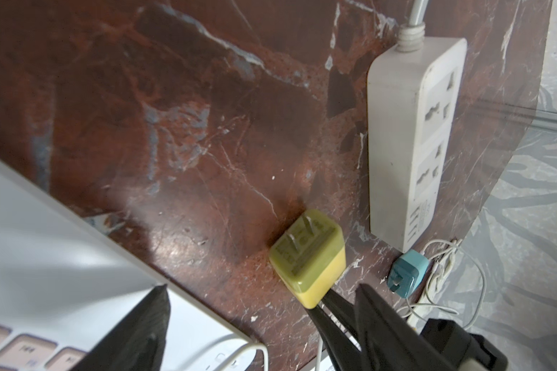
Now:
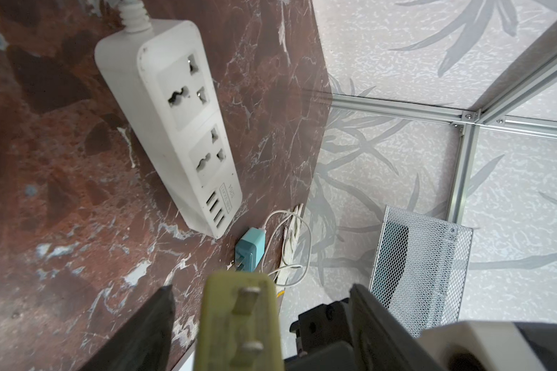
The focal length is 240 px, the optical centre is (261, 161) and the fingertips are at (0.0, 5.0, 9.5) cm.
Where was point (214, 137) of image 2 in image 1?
[437, 154]
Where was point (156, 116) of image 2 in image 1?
[412, 129]
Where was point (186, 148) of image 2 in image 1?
[419, 161]
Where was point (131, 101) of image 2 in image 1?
[388, 113]
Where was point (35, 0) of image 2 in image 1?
[353, 30]
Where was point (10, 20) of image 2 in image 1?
[338, 47]
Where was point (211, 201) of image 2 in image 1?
[413, 215]
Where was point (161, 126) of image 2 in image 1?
[412, 138]
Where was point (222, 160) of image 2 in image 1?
[434, 177]
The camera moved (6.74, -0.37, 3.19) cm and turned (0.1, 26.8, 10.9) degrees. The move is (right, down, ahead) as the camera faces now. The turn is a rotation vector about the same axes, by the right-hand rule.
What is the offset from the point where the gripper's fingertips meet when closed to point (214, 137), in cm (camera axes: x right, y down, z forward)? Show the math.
Same point in image 1: (437, 154)
Lens distortion: small
Without the rotation = (437, 154) rotated by (-0.1, -26.8, -10.9) degrees = (298, 138)
Parallax in x = 298 − 214 = 84 px
Pixels from centre = 298 − 261 = 37 px
Depth = (focal length × move right − pixels from centre × move ahead) ÷ parallax = (240 × 6.74 − 37 × 3.19) ÷ 84 = (1617.6 − 118.03) ÷ 84 = 1499.57 ÷ 84 = 17.9 cm
Right of the camera = (x − centre x) × depth ÷ focal length = (214 − 261) × 17.9 ÷ 240 = -3.5 cm
Down from the camera = (y − centre y) × depth ÷ focal length = (137 − 161) × 17.9 ÷ 240 = -1.8 cm
From the fingertips = (right, down, depth) − fingertips = (-3.5, -1.8, 17.9) − (0.0, 5.0, 9.5) = (-3.5, -6.8, 8.4) cm
Between the fingers? no
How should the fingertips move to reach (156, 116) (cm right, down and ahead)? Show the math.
Same point in image 1: (412, 129)
Lens distortion: small
Without the rotation = (412, 129) rotated by (-0.1, -26.8, -10.9) degrees = (277, 120)
Parallax in x = 277 − 156 = 121 px
Pixels from centre = 277 − 261 = 16 px
Depth = (focal length × move right − pixels from centre × move ahead) ÷ parallax = (240 × 6.74 − 16 × 3.19) ÷ 121 = (1617.6 − 51.04) ÷ 121 = 1566.56 ÷ 121 = 12.9 cm
Right of the camera = (x − centre x) × depth ÷ focal length = (156 − 261) × 12.9 ÷ 240 = -5.6 cm
Down from the camera = (y − centre y) × depth ÷ focal length = (116 − 161) × 12.9 ÷ 240 = -2.4 cm
From the fingertips = (right, down, depth) − fingertips = (-5.6, -2.4, 12.9) − (0.0, 5.0, 9.5) = (-5.6, -7.4, 3.4) cm
Between the fingers? no
